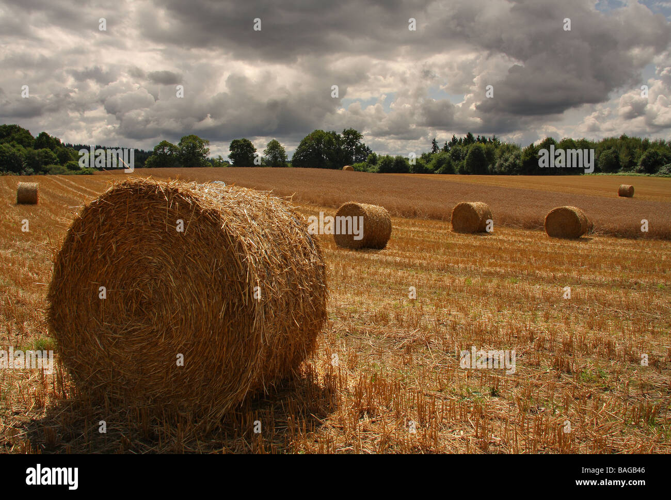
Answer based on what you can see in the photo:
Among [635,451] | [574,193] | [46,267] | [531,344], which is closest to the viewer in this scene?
[635,451]

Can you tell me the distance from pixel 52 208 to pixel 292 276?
21.0 meters

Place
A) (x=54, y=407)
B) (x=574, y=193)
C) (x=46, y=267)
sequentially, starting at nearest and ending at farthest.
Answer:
(x=54, y=407) → (x=46, y=267) → (x=574, y=193)

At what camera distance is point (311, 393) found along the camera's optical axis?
4.50m

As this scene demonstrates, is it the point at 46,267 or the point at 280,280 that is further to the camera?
the point at 46,267

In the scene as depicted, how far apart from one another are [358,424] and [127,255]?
2.74 m

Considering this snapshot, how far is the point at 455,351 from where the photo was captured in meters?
5.71

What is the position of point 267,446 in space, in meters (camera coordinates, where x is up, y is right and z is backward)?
(-1.60, -0.55, -3.65)

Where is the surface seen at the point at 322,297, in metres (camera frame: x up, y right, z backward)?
(-0.53, -0.14, -5.04)

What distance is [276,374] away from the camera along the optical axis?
452cm

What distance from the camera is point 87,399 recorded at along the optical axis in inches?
174

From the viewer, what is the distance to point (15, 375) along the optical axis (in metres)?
4.77

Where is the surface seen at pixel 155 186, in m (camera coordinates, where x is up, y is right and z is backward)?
(0.61, -1.71, -4.24)

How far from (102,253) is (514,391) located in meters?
4.43

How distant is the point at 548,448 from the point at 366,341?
2.79 meters

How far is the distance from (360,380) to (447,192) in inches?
1246

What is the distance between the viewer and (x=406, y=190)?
35375 mm

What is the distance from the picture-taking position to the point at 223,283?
13.2ft

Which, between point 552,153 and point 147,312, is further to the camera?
point 552,153

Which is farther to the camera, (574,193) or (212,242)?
(574,193)

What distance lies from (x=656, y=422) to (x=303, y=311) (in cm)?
342

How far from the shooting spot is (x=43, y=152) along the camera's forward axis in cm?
7819

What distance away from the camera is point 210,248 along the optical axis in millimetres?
4074
